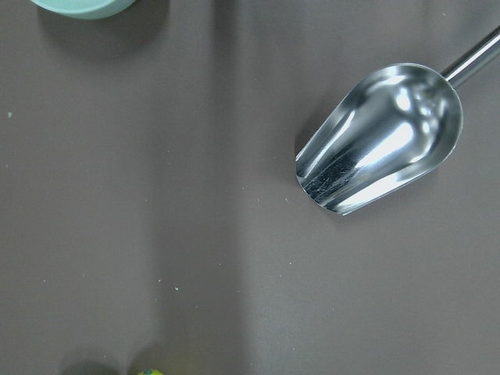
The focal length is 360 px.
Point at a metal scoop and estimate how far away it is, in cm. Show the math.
Position in the image: (394, 128)
Edge pixels: (381, 70), (432, 169)
Size in pixels = √((432 - 381)² + (169 - 70)²) = 111 px
Actual size ≈ 9.7 cm
Depth = focal length · actual size / size in pixels = 360 · 9.7 / 111 = 31.5 cm
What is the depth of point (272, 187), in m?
0.354
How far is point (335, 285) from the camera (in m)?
0.355
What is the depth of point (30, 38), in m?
0.364
